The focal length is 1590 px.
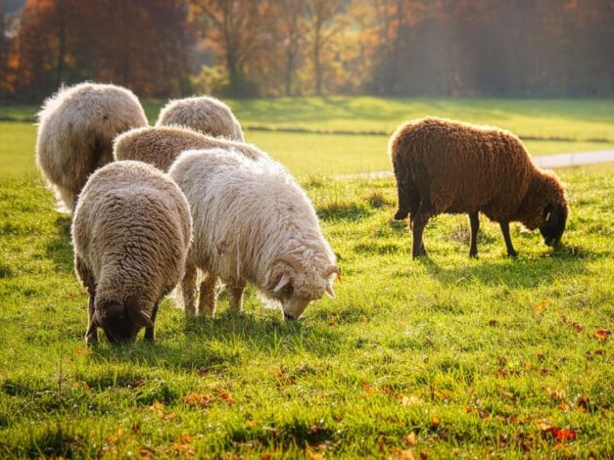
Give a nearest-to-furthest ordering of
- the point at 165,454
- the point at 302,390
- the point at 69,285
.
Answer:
1. the point at 165,454
2. the point at 302,390
3. the point at 69,285

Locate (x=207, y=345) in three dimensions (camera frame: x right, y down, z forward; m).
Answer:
(-0.90, 1.04, 14.28)

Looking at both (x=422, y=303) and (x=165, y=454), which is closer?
(x=165, y=454)

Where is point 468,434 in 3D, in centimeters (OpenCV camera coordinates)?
(107, 135, 1047)

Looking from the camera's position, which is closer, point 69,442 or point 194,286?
point 69,442

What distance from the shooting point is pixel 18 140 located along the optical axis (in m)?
62.9

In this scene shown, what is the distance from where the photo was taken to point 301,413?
1081 cm

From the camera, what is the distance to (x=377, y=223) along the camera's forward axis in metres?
26.0

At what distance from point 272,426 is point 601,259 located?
1092 centimetres

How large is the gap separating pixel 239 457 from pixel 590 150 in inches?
2397

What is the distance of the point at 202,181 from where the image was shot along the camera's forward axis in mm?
17784

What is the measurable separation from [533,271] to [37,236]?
9.49 meters

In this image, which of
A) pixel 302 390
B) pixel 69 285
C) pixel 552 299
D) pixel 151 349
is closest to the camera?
pixel 302 390

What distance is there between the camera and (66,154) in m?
26.0

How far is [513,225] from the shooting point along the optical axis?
25852 mm

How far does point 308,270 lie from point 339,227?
10.5 m

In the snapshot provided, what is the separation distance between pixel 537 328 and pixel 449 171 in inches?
286

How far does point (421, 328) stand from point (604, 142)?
213 ft

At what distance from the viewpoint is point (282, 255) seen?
15.7m

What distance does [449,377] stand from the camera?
12.3m

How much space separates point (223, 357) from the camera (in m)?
13.7

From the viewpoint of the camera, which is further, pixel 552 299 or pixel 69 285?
pixel 69 285

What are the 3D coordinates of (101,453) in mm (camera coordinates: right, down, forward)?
(-1288, 1401, 9932)
